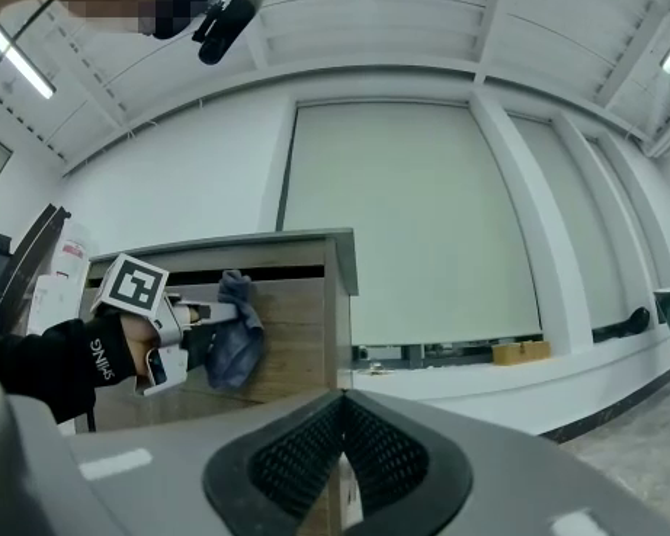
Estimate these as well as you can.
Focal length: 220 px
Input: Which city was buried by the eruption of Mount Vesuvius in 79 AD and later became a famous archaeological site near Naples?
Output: The city was Pompeii, although nearby Herculaneum was also buried by the same eruption.
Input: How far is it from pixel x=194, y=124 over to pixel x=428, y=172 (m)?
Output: It's about 2.00 metres.
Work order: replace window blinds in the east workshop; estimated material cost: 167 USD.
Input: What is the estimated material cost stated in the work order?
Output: 167 USD
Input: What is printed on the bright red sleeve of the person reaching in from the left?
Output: The sleeve is black rather than red, and it bears white lettering that appears to end in "HING".
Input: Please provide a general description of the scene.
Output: The photo shows a white-walled indoor room with large windows covered by pale blinds. On the left, a person's arm extends towards a wooden piece of furniture, with a handheld device bearing a black-and-white marker gripping a blue cloth. The dark jaws of another gripper occupy the bottom of the view.
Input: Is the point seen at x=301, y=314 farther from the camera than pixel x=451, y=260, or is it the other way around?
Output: The more distant is pixel x=451, y=260.
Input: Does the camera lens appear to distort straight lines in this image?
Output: Yes, the wide-angle lens makes straight lines, such as the edges of the walls and ceiling, appear noticeably curved.
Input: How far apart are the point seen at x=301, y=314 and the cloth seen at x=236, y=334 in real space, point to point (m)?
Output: Somewhere around 0.11 metres.
